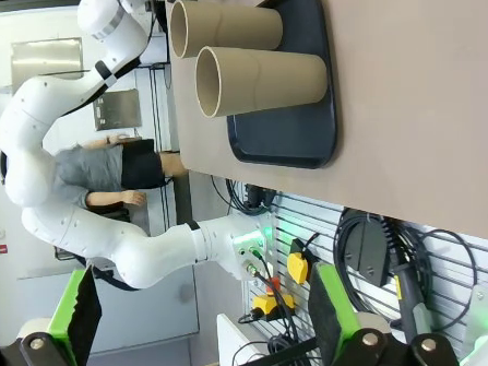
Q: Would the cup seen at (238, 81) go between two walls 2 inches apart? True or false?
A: false
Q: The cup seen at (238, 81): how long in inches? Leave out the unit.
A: 6.7
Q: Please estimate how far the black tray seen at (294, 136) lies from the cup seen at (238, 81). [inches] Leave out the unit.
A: 7.3
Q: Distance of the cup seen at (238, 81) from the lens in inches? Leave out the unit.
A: 17.2
